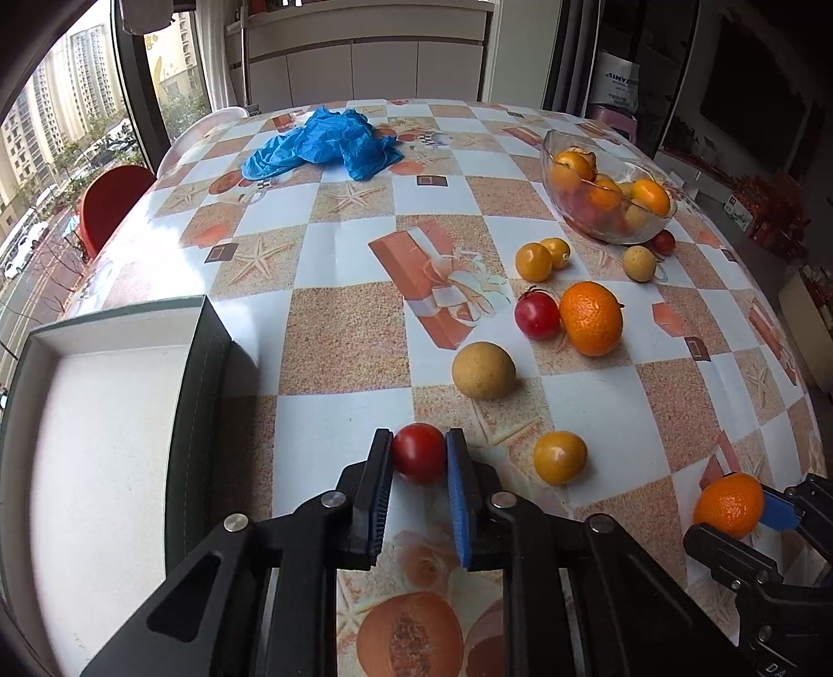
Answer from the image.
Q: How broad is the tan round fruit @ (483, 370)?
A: 27 millimetres.
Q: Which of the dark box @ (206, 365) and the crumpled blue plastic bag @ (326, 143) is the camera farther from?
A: The crumpled blue plastic bag.
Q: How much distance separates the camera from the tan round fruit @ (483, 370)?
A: 125 millimetres.
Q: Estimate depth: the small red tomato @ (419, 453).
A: 110 millimetres.
